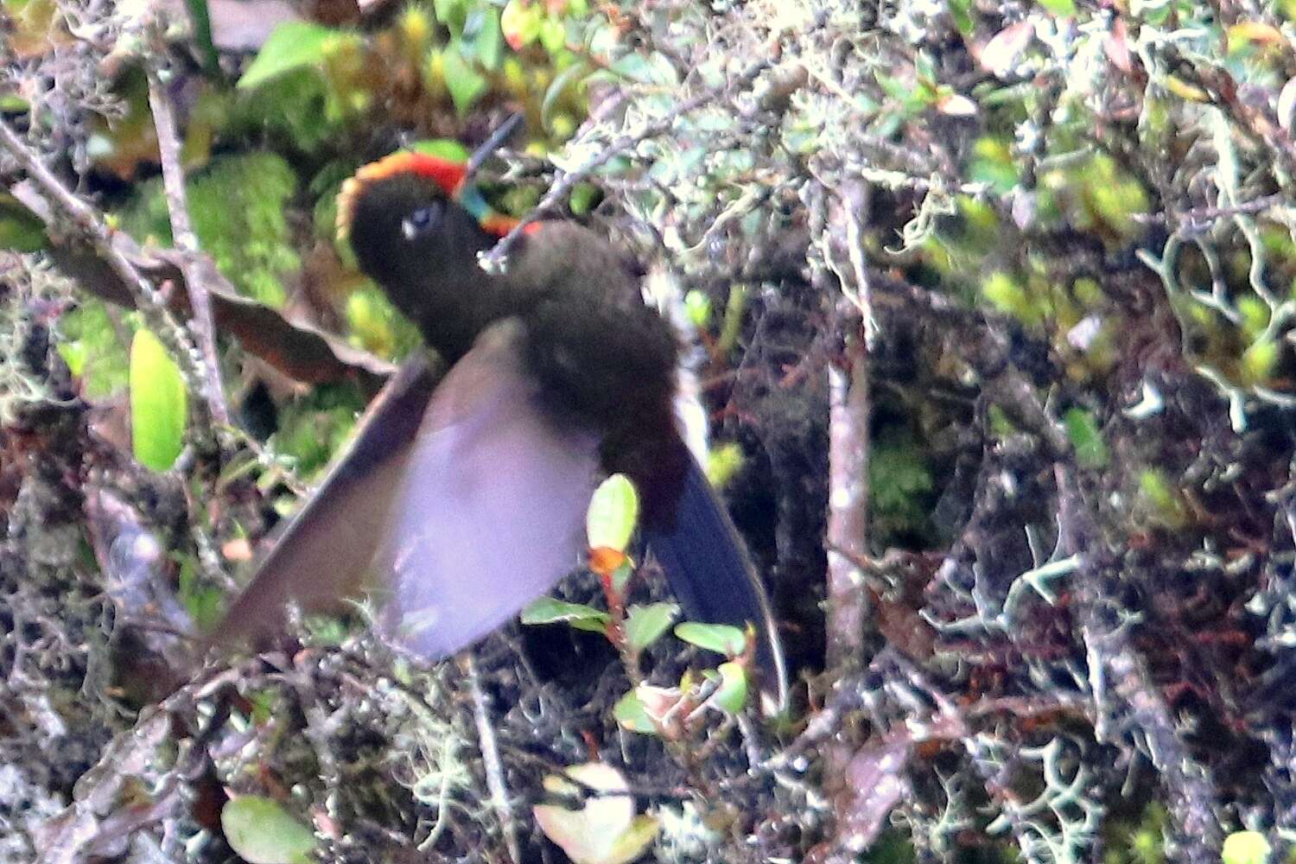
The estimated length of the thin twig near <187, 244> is 6cm.
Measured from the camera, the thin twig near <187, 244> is 35cm away.
